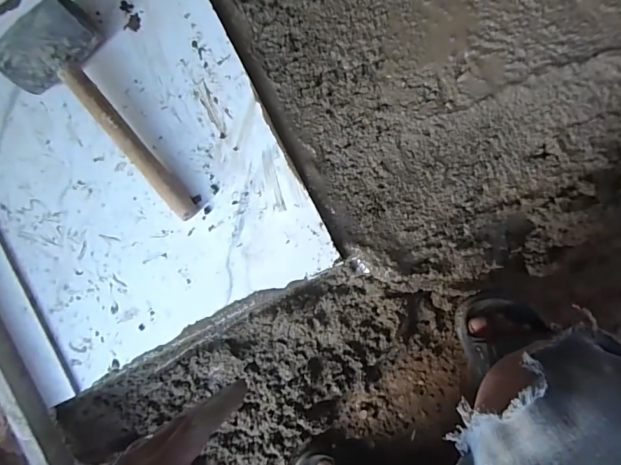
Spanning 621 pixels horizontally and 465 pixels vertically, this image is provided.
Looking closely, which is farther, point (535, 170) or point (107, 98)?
point (107, 98)

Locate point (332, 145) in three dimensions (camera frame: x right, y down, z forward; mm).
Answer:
(28, -108, 503)

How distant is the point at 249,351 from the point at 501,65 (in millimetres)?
480

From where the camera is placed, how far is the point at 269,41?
50.3 centimetres

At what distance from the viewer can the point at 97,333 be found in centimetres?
56.3

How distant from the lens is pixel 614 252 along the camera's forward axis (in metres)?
0.49

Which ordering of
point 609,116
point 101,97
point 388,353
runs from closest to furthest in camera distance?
point 609,116 < point 101,97 < point 388,353

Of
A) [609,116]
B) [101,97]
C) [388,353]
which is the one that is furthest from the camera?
[388,353]

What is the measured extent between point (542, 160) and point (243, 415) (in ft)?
1.66

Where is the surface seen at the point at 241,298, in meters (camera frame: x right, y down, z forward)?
(-0.088, 0.084, 0.523)

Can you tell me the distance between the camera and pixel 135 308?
0.55 meters

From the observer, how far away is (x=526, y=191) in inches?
18.56

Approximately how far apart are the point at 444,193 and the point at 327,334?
0.790ft

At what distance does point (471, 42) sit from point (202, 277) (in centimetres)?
43.5

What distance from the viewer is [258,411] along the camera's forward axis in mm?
563

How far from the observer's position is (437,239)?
19.34 inches

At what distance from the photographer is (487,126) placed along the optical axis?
0.47 m

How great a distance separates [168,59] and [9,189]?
291 millimetres

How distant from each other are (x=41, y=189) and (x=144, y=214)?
15.7cm

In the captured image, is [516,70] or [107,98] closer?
[516,70]

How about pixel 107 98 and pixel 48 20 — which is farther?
pixel 107 98

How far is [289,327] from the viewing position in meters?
0.56

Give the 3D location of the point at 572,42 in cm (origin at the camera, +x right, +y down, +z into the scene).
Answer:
(29.5, -21.4, 44.5)
